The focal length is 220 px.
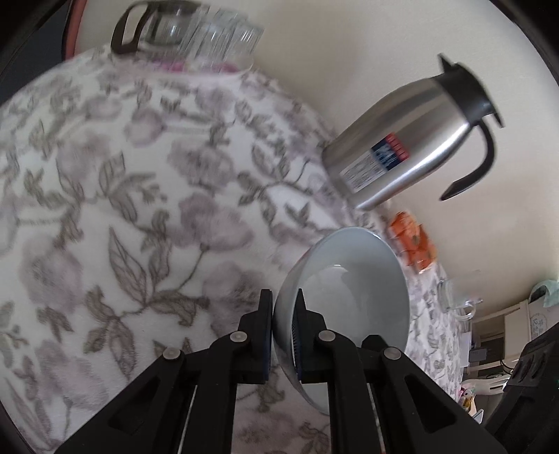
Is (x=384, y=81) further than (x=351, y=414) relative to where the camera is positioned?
Yes

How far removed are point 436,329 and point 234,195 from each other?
0.460m

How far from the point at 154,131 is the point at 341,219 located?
0.816 ft

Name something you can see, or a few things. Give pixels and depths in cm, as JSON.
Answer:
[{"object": "pale blue bowl", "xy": [349, 297], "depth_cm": 15.1}]

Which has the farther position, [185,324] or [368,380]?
[185,324]

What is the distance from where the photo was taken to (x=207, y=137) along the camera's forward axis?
20.8cm

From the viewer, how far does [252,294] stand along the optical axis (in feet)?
0.573

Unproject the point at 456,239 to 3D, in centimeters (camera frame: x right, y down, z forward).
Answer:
(46.6, -0.3, 41.9)

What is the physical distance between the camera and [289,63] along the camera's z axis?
318mm

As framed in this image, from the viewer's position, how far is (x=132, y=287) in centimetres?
12.7

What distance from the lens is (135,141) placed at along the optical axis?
0.161 meters

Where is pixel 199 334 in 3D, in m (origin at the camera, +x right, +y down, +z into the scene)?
(-0.059, 0.071, 0.142)

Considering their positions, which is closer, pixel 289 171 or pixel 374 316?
pixel 374 316

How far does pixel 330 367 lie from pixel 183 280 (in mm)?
124

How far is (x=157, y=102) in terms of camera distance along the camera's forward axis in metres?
0.189

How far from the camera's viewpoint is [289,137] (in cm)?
28.2

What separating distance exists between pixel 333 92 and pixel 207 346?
44.5cm

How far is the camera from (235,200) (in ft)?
0.649
